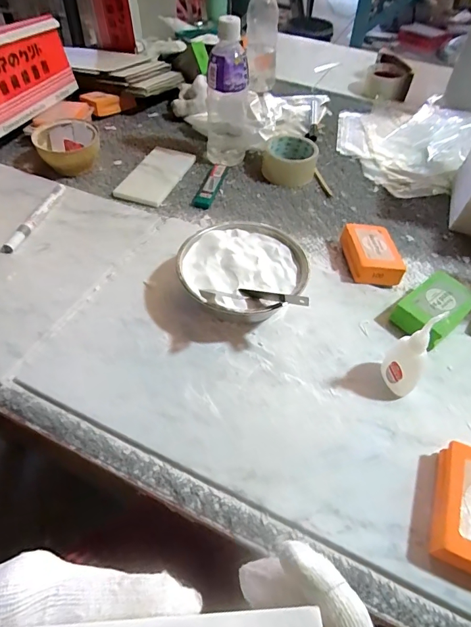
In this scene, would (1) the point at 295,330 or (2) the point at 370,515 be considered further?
(1) the point at 295,330

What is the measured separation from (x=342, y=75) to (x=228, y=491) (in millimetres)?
964

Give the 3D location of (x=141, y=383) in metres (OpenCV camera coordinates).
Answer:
(-0.095, 0.071, 0.410)

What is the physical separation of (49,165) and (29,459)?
2.638 ft

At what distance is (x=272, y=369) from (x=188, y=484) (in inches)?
5.54

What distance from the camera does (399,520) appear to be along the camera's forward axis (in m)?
0.34

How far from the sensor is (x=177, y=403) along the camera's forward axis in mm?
396

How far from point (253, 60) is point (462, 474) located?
2.875 ft

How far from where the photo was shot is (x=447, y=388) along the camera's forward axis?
424 millimetres

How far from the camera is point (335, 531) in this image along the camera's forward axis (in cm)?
32.9

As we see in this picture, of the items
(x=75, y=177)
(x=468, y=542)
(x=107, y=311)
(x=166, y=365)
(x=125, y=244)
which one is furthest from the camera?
(x=75, y=177)

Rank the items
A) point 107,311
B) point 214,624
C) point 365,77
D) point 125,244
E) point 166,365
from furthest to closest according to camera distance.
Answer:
point 365,77
point 125,244
point 107,311
point 166,365
point 214,624

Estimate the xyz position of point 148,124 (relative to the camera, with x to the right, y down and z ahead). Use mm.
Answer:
(-167, -361, 770)

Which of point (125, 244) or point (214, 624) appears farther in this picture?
point (125, 244)

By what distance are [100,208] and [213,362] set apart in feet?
1.01

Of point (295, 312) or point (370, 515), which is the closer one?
point (370, 515)

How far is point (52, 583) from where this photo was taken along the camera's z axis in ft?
0.69

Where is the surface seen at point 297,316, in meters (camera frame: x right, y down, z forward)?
(0.072, 0.003, 0.475)

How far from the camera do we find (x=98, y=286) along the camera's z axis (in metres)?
0.49

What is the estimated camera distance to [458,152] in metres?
0.69

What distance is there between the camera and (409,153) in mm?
736

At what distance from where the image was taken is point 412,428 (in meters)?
0.39

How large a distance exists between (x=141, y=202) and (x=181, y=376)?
1.037 ft
